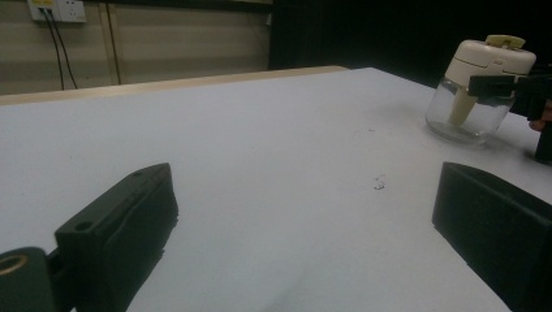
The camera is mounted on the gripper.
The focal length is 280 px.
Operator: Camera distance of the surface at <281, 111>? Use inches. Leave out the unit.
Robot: 15.4
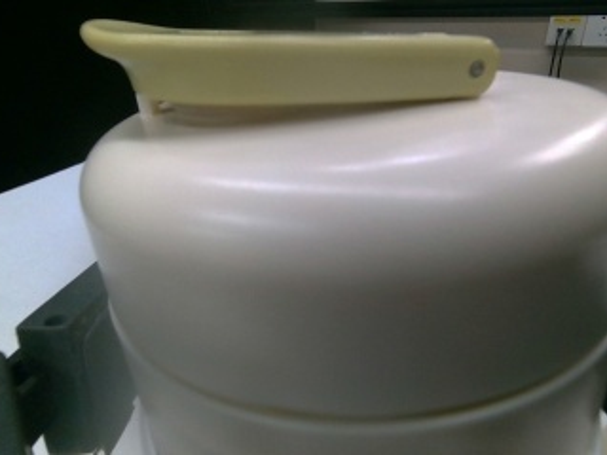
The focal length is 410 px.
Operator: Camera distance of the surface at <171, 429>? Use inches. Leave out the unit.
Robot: 2.4
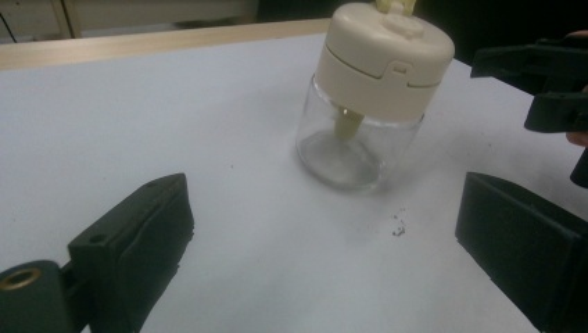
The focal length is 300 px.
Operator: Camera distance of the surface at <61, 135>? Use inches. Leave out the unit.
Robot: 8.6
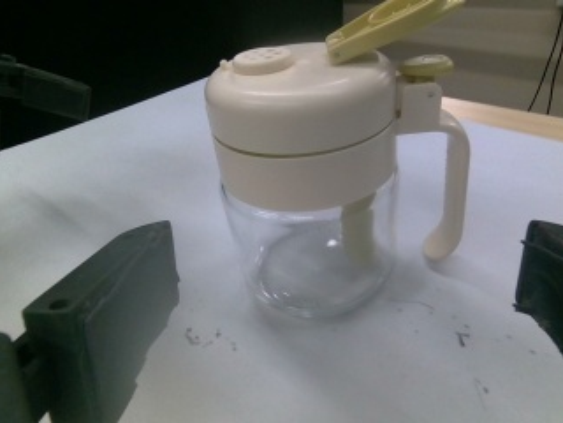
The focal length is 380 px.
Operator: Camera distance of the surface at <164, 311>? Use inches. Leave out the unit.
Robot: 3.2
